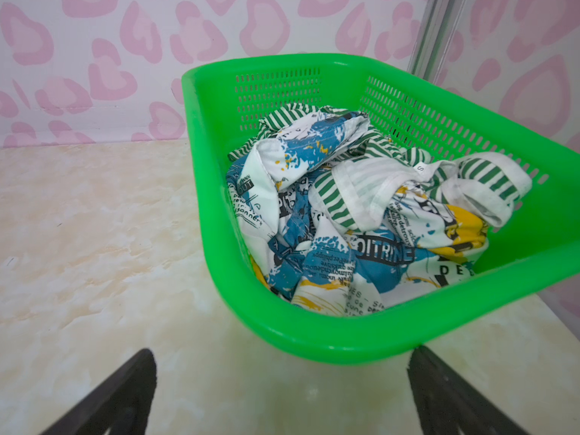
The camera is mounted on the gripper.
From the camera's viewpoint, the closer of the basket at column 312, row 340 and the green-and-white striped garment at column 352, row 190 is the basket.
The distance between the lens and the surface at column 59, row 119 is 38 centimetres.
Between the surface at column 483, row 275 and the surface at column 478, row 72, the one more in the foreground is the surface at column 483, row 275.
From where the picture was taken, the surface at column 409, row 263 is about 20 centimetres away.
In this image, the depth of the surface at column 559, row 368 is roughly 18 centimetres.
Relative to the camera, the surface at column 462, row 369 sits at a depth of 18 centimetres.
